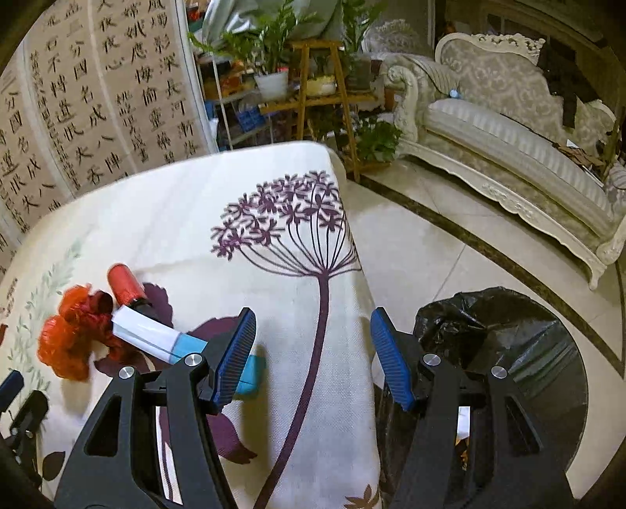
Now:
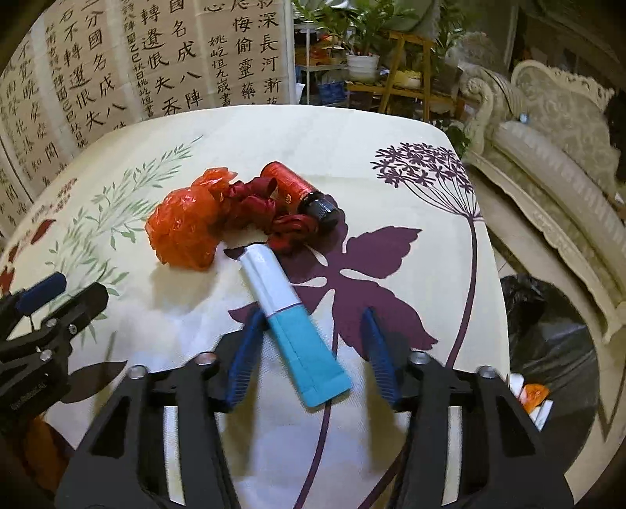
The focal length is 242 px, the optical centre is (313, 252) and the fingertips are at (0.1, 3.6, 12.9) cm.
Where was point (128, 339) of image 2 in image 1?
[60, 436]
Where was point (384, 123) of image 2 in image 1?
[254, 161]
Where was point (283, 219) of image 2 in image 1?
[109, 334]
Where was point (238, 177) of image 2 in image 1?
[94, 287]
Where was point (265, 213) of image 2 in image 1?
[98, 330]
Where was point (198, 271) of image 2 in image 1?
[81, 382]
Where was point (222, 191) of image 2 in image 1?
[77, 312]
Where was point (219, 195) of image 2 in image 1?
[75, 317]
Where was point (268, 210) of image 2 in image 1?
[99, 326]
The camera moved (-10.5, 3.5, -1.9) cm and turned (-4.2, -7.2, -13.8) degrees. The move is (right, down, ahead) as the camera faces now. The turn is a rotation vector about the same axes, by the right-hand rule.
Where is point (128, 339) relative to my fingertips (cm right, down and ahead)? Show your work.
Match in image 1: (60, 436)
Lens distortion: too large to triangulate
Estimated depth ≈ 11.2 cm
Right of the camera ≈ -11.8 cm
Down from the camera ≈ 5.5 cm
From the fingertips = (right, down, depth) - fingertips = (-11.8, 5.5, 11.2) - (0.1, 3.6, 12.9) = (-11.9, 1.9, -1.7) cm
Would closing now pinch that exact spot? no
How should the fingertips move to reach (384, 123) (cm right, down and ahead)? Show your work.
Match in image 1: (254, 161)
Lens distortion: too large to triangulate
Estimated depth ≈ 27.5 cm
Right of the camera ≈ 9.3 cm
Down from the camera ≈ -16.9 cm
From the fingertips = (right, down, depth) - fingertips = (9.3, -16.9, 27.5) - (0.1, 3.6, 12.9) = (9.2, -20.5, 14.6) cm
Would closing now pinch that exact spot? no
